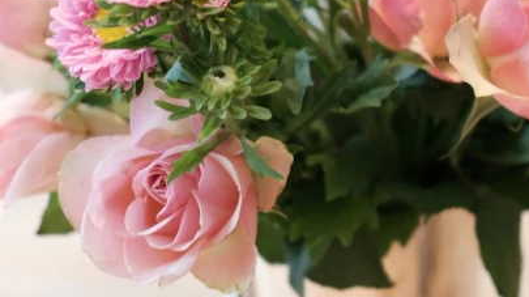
**Can I get the width of the pink rose at x=166, y=209?
Options: 8 cm | 5 cm | 11 cm**
5 cm

**In terms of distance to the camera, which is greater: the pink chrysanthemum at x=93, y=39 or the green leaf at x=500, y=244?
Options: the pink chrysanthemum | the green leaf**
the green leaf

**What's the distance from my viewpoint to the pink rose at x=166, y=209?
Options: 39 cm | 65 cm**
39 cm

